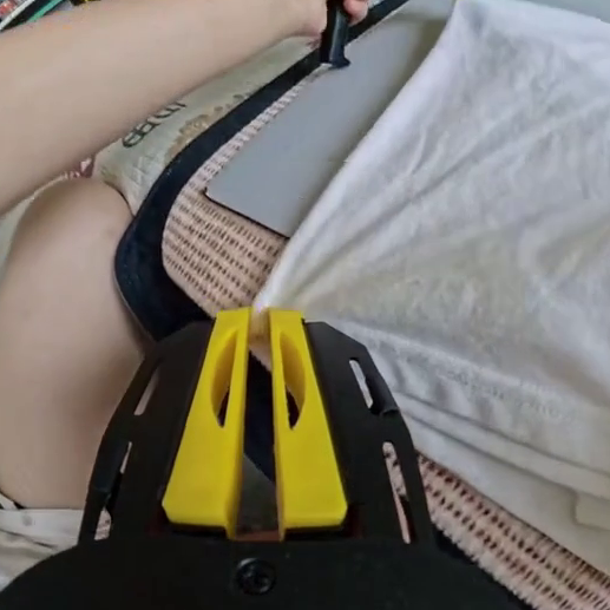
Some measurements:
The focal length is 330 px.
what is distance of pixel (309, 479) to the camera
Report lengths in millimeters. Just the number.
64

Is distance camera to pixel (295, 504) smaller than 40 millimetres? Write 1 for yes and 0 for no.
0

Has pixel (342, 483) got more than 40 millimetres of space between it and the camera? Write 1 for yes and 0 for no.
1

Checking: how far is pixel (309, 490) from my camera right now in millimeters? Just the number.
62

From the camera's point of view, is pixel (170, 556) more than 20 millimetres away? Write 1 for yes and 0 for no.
1

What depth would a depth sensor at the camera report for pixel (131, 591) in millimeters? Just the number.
36

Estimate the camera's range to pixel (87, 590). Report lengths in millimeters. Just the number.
33

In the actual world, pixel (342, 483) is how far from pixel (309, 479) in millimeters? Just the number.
7

